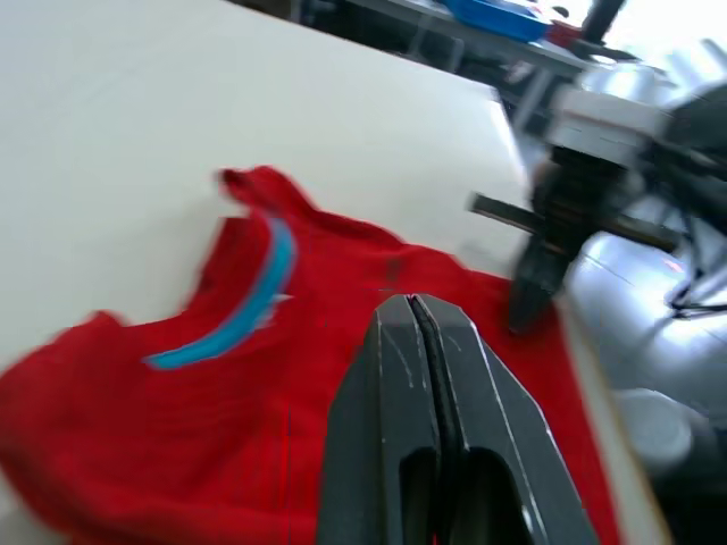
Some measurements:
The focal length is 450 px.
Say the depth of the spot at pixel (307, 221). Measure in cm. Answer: It's 28.5 centimeters away.
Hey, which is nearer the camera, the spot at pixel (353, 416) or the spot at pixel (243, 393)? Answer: The nearer one is the spot at pixel (353, 416).
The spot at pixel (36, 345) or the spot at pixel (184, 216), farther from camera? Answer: I'd go with the spot at pixel (184, 216).
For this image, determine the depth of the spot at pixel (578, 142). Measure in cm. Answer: 24.4 centimeters, roughly.
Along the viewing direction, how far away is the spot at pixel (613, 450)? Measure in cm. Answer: Close to 22.7 centimeters.
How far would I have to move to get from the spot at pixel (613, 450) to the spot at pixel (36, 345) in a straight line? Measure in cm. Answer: It's about 27.3 centimeters.
